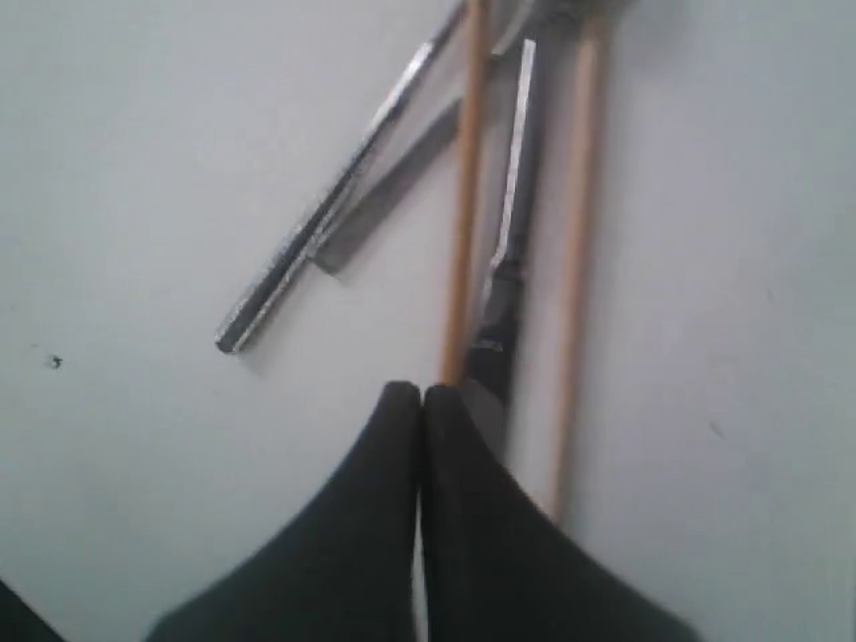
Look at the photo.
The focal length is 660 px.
To be in line with the knife at column 516, row 202, the fingertips should slide 1.3 inches right.
